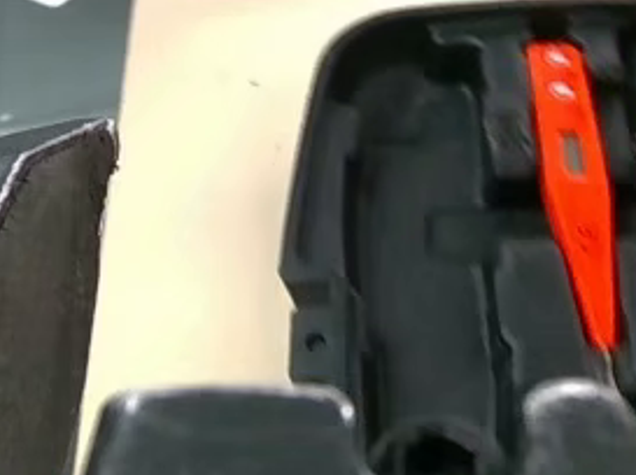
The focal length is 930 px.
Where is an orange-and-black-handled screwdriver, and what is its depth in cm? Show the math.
Location: (569, 133)
Edge pixels: (543, 201), (610, 192)
Size in the image = √((610 − 543)² + (201 − 192)²) = 68 px
Real size ≈ 1.9 cm
Depth = focal length × real size / size in the image = 930 × 1.9 / 68 = 26.0 cm
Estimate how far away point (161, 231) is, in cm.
27.9
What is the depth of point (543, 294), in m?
0.23
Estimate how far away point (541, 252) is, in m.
0.24
